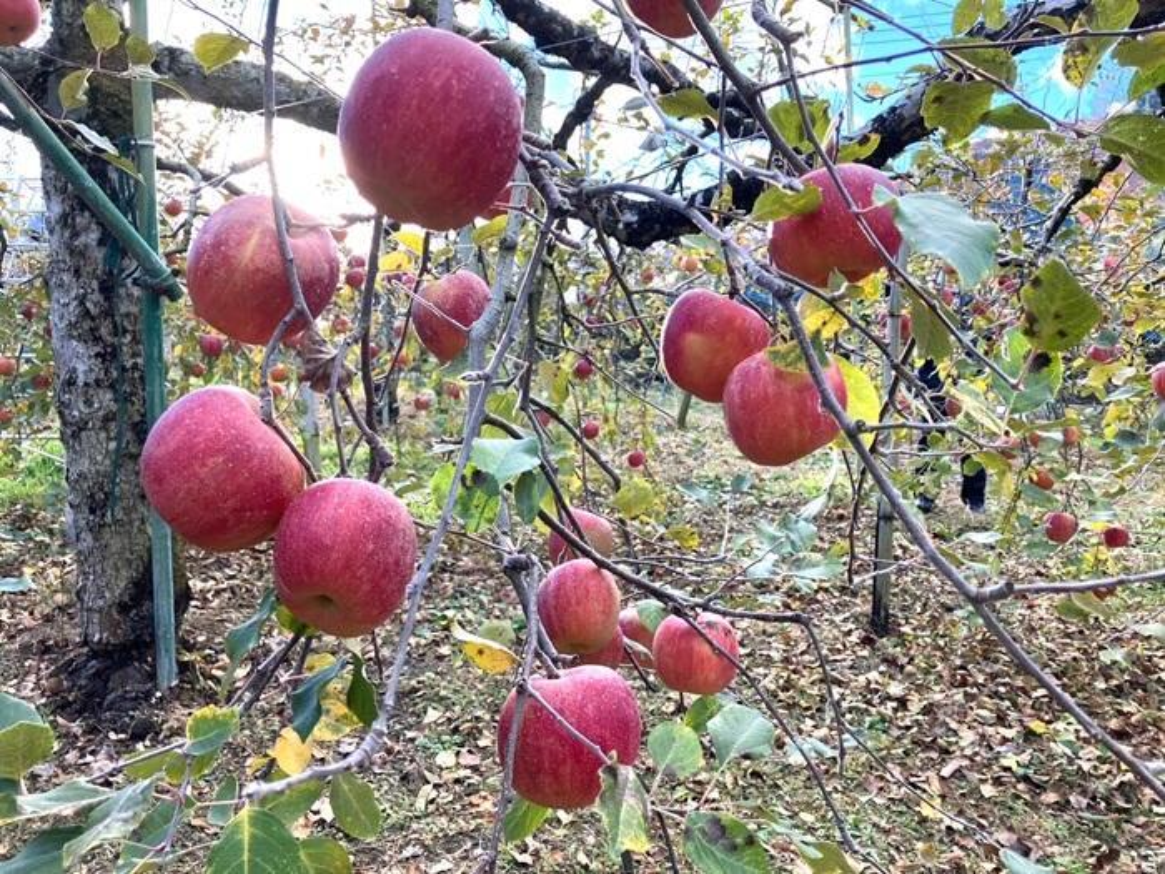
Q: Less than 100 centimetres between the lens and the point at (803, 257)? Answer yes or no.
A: Yes
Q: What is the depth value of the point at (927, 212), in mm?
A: 502 millimetres
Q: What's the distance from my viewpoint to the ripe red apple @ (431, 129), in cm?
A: 56.6 centimetres
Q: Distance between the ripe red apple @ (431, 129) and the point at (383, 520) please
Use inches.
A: 8.2 inches
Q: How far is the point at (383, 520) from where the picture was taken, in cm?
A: 61.4 centimetres
